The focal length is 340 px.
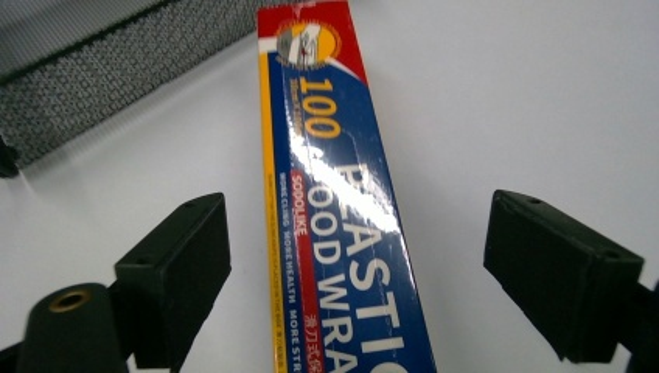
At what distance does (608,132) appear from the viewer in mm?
206

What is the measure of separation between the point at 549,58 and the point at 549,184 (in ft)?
0.329

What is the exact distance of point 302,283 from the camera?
0.380 ft

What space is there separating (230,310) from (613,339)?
0.149m

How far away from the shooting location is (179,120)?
8.61 inches

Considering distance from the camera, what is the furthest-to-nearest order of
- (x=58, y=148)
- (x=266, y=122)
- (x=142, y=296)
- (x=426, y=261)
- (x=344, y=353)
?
1. (x=58, y=148)
2. (x=426, y=261)
3. (x=266, y=122)
4. (x=344, y=353)
5. (x=142, y=296)

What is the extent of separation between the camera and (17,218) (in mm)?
192

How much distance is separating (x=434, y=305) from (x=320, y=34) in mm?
148

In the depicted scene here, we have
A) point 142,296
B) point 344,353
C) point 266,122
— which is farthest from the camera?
point 266,122

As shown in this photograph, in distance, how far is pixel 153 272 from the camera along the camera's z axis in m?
0.062

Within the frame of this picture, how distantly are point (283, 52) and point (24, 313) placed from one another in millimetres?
186

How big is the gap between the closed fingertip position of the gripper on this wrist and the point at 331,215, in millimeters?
17

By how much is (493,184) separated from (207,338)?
0.174m

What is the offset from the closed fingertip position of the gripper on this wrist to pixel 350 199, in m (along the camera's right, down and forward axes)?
(0.000, -0.004, 0.018)

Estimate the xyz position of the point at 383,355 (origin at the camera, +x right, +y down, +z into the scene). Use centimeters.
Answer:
(1.7, 5.3, 10.6)

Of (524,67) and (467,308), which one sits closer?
(467,308)

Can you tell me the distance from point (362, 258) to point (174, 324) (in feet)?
0.222

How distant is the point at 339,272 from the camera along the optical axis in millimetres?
117

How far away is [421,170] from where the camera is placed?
0.199m

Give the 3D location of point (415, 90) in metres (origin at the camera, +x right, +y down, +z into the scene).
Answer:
(0.058, -0.064, 0.224)

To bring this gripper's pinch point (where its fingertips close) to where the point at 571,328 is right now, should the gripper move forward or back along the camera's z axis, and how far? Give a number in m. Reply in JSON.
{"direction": "back", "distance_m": 0.044}

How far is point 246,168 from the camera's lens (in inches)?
7.94

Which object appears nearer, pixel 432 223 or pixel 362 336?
pixel 362 336

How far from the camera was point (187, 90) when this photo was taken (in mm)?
229

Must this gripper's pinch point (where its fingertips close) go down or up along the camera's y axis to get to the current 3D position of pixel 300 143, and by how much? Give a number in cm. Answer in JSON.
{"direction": "up", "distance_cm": 2.7}

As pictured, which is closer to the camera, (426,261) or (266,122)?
(266,122)

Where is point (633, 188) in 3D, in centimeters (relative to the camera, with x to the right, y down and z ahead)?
(17.3, 0.1, 18.9)
